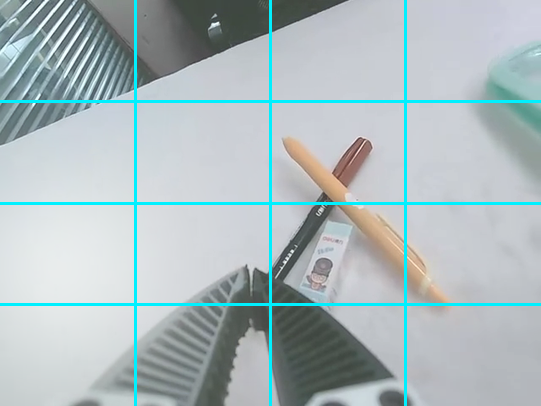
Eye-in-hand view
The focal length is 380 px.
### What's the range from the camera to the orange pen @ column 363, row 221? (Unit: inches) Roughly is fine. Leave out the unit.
7

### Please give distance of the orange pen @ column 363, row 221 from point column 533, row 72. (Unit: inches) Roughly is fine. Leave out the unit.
5

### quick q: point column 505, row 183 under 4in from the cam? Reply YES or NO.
NO.

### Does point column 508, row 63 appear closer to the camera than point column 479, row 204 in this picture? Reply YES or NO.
NO.

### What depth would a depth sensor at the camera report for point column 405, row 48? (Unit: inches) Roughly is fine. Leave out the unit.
10

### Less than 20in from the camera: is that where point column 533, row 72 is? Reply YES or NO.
YES.

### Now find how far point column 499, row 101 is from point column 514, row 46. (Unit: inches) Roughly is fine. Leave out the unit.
2

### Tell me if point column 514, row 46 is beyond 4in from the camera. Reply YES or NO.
YES.

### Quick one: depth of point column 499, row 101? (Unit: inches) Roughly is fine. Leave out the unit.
8

